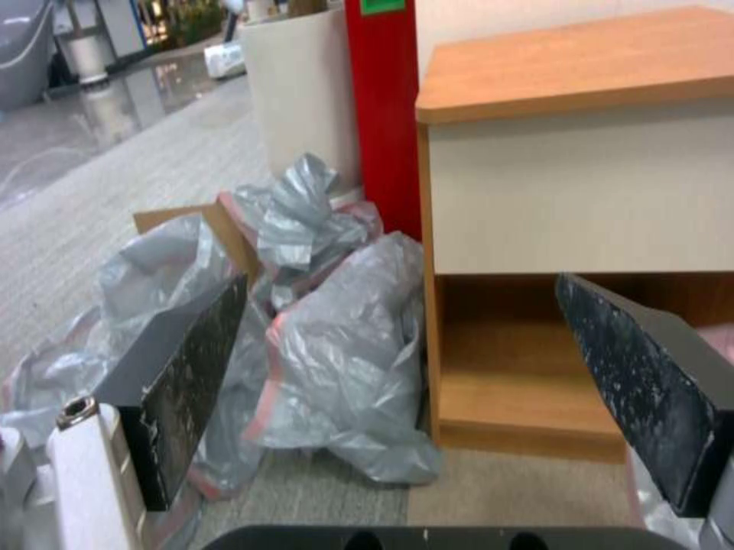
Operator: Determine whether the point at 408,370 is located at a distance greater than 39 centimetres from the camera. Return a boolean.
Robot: True
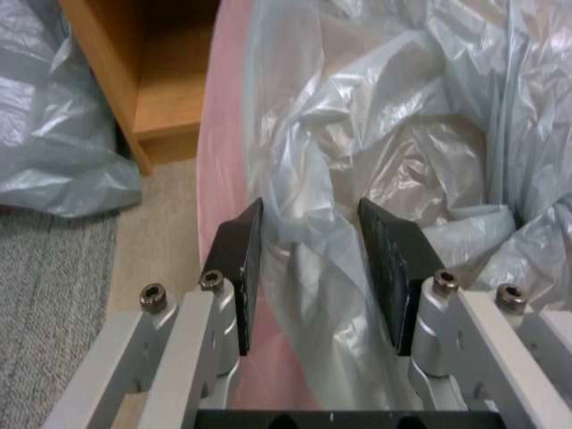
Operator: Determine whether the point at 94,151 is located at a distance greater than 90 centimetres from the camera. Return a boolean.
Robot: False
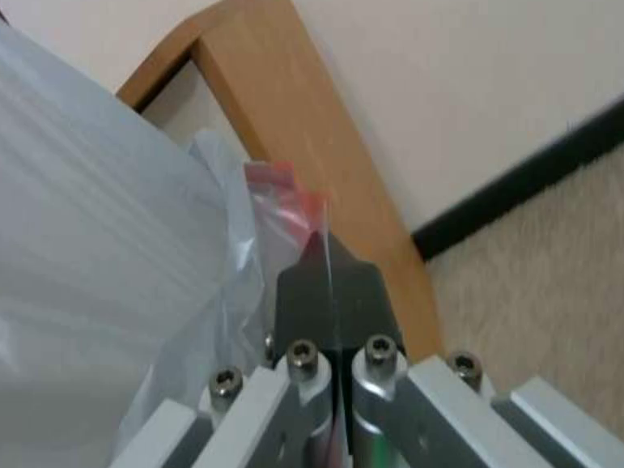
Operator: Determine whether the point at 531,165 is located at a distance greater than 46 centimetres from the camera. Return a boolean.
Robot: True
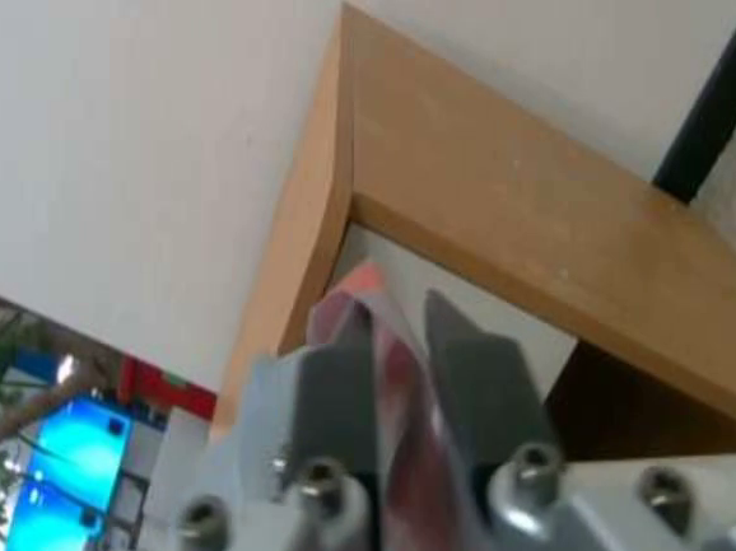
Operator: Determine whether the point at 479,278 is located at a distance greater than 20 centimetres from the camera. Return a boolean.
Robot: True
